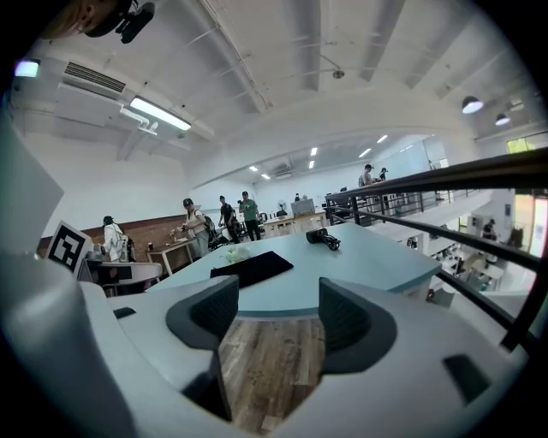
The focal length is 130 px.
How far off is the cloth bag at pixel x=255, y=268 from whoever took this picture? Roughly is fine. Say it as you would aloud.
Fifty-five centimetres

Give me the direct distance from the cloth bag at pixel x=255, y=268 to the hair dryer at pixel x=318, y=238. Roughly is fine. Say it as you would aloud.
Thirty-seven centimetres

From where this photo was taken, how far away is the hair dryer at pixel x=318, y=238? Roughly is fine. Say it as you would aloud.
Sixty-eight centimetres

Give me the direct distance from the point at x=294, y=119 to the point at x=285, y=150. Roughly is fine. Say it as you would aloud.
Seventy-seven centimetres

I'd like to know the distance between the point at x=163, y=273 and the point at x=343, y=110. Roughly is fine. Say it as you would aloud.
Five hundred fifty-one centimetres

